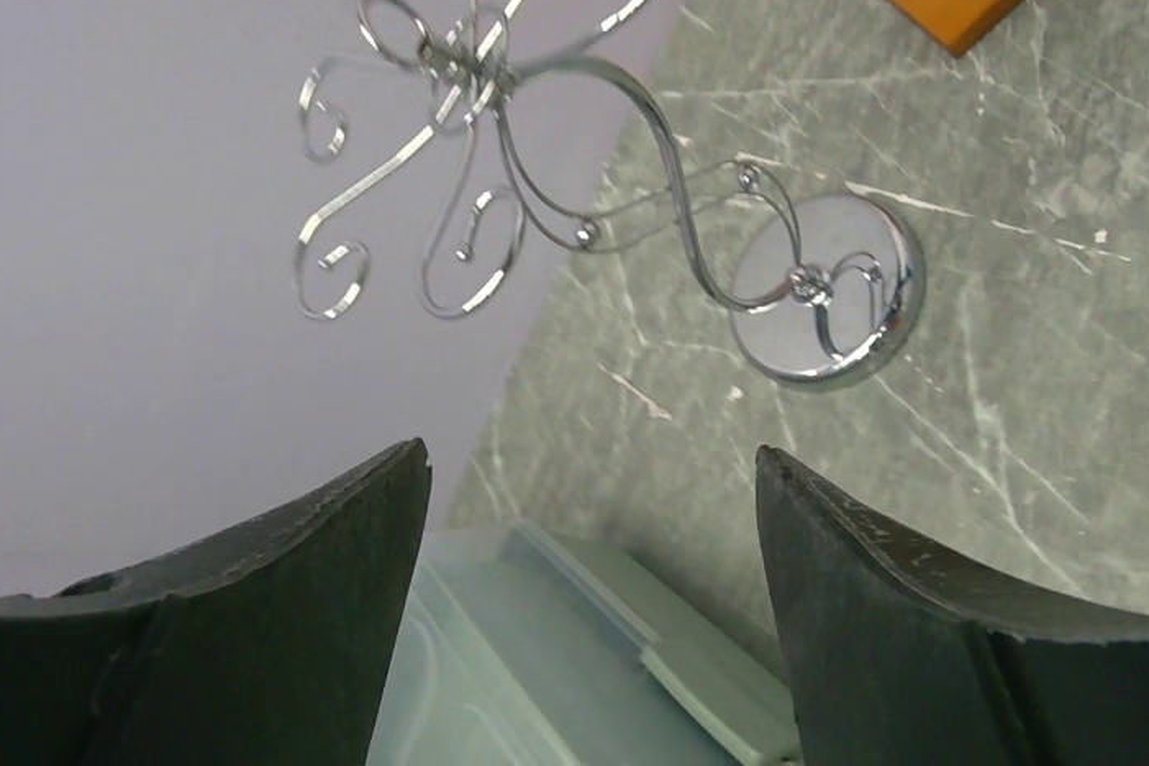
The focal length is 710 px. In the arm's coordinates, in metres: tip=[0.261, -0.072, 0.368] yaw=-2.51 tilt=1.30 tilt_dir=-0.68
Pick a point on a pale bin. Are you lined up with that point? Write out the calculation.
Pale bin: at (581, 635)
Spot straight below the gripper: (1033, 554)
Gap right in the picture ≈ -0.222 m
Gap up in the picture ≈ -0.047 m
Picture right, in the arm's axes = (cos(yaw), sin(yaw)) = (cos(-2.51), sin(-2.51)) = (-0.807, -0.590)
Picture up, in the arm's axes = (-sin(yaw), cos(yaw)) = (0.590, -0.807)
Move = gap right × picture right + gap up × picture up = -0.222 × (-0.807, -0.590) + (-0.047) × (0.590, -0.807) = (0.151, 0.169) m
New position = tip + move = (0.261, -0.072) + (0.151, 0.169) = (0.412, 0.097) m
Length of the move = √(0.151² + 0.169²) = 0.227 m
Lined up (within 0.02 m)? 0.227 ≥ 0.02, so no
